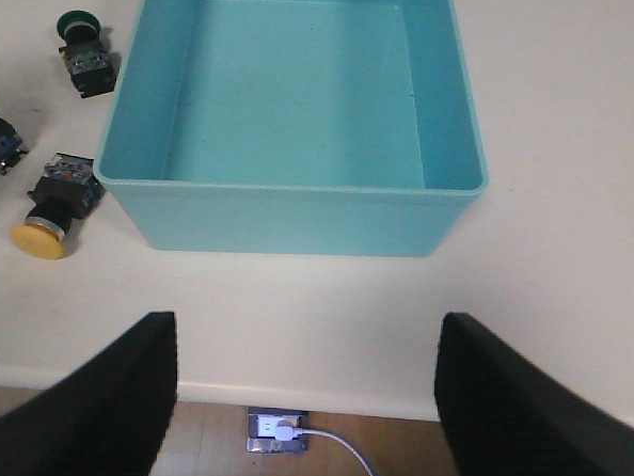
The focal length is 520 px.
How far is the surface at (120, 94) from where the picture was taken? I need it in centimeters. Roughly 34.3cm from the viewpoint.
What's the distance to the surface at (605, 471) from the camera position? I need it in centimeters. Somewhere near 6.2cm.
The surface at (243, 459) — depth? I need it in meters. Somewhere near 1.117m.
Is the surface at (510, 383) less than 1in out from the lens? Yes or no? No
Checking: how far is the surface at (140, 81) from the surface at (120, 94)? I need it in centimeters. It's about 4.1cm.
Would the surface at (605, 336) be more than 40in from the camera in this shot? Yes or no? No
